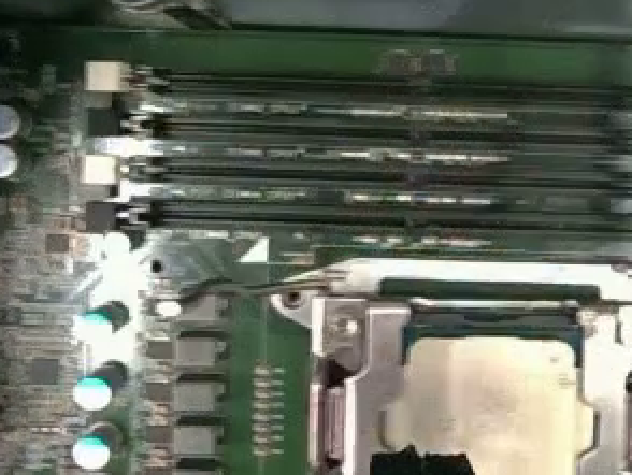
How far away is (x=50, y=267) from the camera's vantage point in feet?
0.689

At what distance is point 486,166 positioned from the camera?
201 millimetres

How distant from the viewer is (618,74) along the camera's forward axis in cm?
19.8

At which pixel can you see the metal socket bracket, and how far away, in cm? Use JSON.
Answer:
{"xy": [329, 394], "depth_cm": 20.5}

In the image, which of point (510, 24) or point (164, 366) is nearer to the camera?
point (510, 24)

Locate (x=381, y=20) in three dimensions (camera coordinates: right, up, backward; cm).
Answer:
(1.5, 5.1, -19.5)

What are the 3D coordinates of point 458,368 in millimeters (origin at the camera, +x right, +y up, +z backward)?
(34, -30, -200)

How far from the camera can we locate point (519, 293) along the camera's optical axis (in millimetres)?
203

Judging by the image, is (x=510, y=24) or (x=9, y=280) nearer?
(x=510, y=24)

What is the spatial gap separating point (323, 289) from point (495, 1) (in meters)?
0.080

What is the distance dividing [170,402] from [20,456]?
0.129 ft

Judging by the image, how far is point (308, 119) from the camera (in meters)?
0.202

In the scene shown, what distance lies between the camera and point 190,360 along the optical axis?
20.4 centimetres

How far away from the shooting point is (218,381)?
20.9cm

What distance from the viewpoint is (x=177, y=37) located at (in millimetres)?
202

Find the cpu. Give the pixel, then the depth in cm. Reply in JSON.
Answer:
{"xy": [491, 420], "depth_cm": 20.1}

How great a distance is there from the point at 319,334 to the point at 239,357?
0.021 metres

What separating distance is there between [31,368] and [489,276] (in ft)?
0.369
